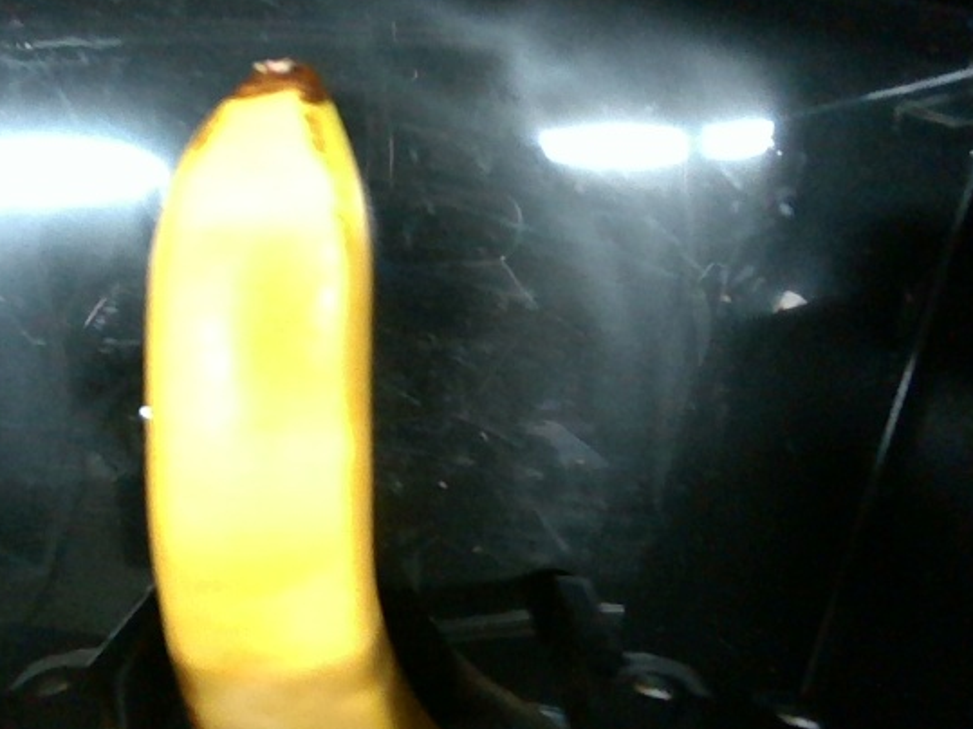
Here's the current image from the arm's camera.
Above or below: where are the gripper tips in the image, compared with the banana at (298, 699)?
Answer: above
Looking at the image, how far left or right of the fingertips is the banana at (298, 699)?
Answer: left: 9 mm
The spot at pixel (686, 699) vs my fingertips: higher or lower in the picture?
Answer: lower
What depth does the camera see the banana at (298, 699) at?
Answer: 110 mm
